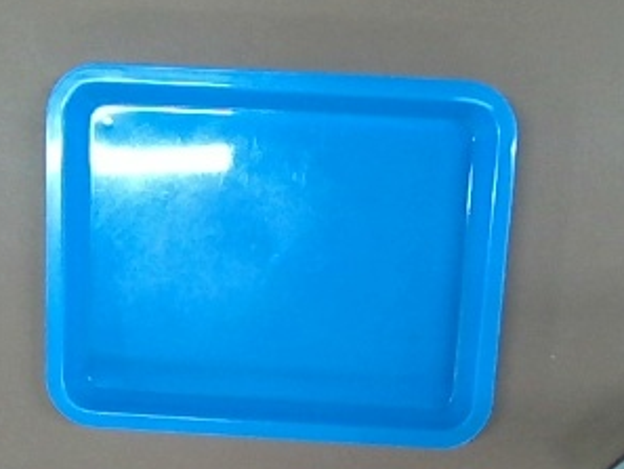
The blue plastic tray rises 3.0 centimeters from the tabletop.
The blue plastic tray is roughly 33.3 centimeters across.
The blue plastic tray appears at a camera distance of 61.8 centimeters.
